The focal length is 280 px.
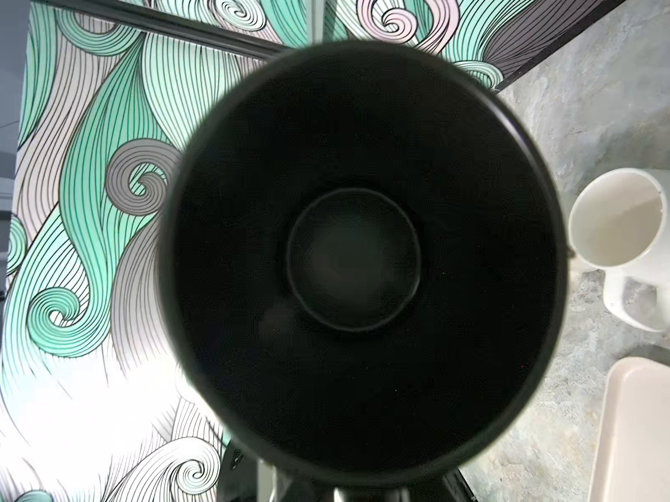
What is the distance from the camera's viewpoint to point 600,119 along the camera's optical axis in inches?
12.64

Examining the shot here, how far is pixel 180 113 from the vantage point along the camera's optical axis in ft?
2.12

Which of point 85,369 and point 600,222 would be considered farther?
point 85,369

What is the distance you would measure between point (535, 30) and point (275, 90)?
58.4 cm

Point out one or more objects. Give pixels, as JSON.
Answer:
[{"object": "white mug", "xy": [656, 230]}]

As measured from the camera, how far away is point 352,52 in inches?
2.49

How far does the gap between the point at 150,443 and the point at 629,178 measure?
94.0 cm

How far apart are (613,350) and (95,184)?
907mm

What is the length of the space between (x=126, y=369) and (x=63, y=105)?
529 mm

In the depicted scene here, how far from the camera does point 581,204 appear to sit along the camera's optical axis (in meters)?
0.25

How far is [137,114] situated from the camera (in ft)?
2.10

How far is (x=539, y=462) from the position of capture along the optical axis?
1.152 ft

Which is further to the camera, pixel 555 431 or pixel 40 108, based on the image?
pixel 40 108

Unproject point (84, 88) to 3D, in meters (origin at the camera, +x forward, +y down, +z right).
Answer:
(0.631, -0.309, -0.504)

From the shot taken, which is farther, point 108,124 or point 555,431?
point 108,124

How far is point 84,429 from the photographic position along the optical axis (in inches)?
26.87

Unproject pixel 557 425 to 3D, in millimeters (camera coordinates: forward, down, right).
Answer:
(331, 207, 281)

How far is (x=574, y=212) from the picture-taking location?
254 millimetres
